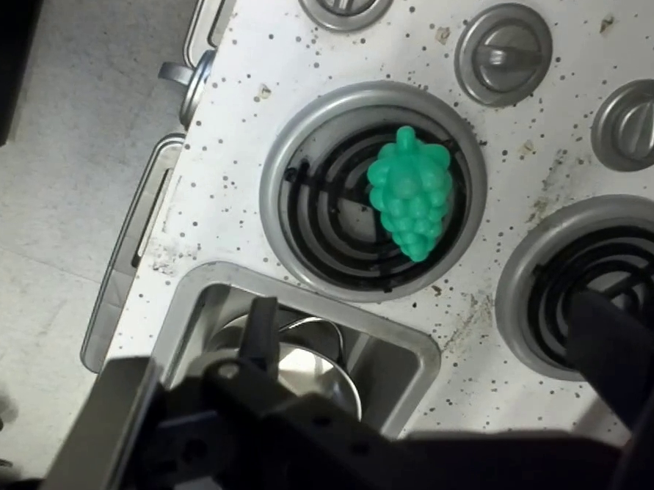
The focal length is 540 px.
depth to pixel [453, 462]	8.2 cm
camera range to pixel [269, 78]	29.6 cm
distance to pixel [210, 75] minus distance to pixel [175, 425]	19.8 cm
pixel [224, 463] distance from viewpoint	10.9 cm
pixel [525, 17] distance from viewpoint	28.7 cm
